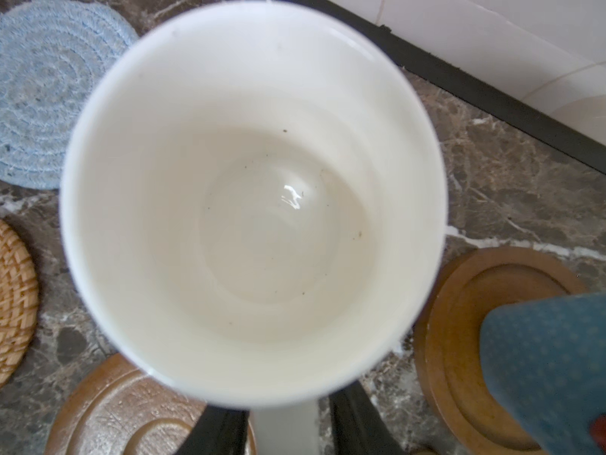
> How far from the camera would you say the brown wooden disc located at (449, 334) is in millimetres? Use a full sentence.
The photo places the brown wooden disc located at (449, 334) at a depth of 143 millimeters.
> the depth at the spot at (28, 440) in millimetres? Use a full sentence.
Measured from the camera, the spot at (28, 440) is 121 millimeters away.
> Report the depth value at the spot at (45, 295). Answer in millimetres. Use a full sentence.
Measured from the camera, the spot at (45, 295) is 129 millimeters away.
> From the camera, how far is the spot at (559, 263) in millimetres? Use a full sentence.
The camera is separated from the spot at (559, 263) by 154 millimeters.
